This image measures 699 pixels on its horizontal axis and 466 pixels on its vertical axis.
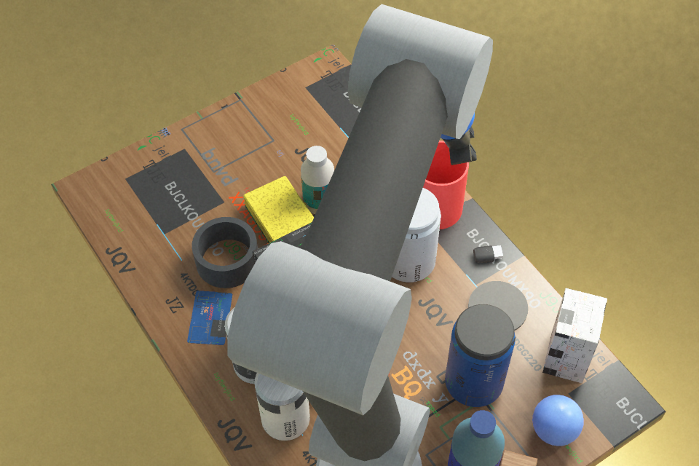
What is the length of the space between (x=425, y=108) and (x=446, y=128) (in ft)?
0.20

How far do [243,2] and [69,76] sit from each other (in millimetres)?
560

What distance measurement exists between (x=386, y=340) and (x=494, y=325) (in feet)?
1.83

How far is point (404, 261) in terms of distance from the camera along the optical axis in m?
1.51

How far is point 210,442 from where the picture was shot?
2404 millimetres

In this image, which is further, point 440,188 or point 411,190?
point 440,188

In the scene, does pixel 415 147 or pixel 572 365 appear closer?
pixel 415 147

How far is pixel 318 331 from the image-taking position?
794mm

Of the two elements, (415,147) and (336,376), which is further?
(415,147)

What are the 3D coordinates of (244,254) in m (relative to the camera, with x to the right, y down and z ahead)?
(-0.158, 0.032, 1.595)

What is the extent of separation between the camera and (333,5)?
3162 millimetres

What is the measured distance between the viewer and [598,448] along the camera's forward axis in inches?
55.96

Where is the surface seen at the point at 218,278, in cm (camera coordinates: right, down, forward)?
(-19.1, 6.6, 154.1)

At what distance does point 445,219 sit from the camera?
1597mm

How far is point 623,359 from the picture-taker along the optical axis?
8.237 feet

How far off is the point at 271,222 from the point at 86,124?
148.7 centimetres

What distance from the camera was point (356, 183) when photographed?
89.8 cm
